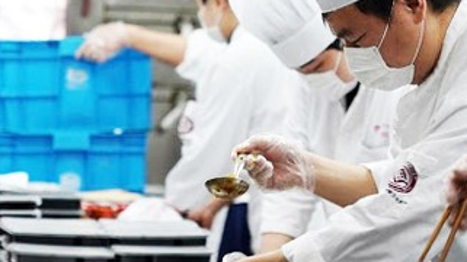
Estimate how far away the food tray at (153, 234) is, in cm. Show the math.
Edges: (103, 231), (208, 233)
True span ~ 29.7 cm
Apparent span = sqrt((208 - 103)**2 + (233 - 231)**2) = 105 px
Focal length ~ 1370 px
Depth = focal length * true span / apparent span = 1370 * 29.7 / 105 = 387.5 cm
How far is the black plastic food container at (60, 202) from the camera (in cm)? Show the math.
Edges: (40, 202), (81, 202)
True span ~ 13.5 cm
Apparent span = 81 - 40 = 41 px
Depth = focal length * true span / apparent span = 1370 * 13.5 / 41 = 451.1 cm
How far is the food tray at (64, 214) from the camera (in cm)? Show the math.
Edges: (40, 213), (83, 214)
True span ~ 14.0 cm
Apparent span = sqrt((83 - 40)**2 + (214 - 213)**2) = 43 px
Depth = focal length * true span / apparent span = 1370 * 14.0 / 43 = 446.0 cm
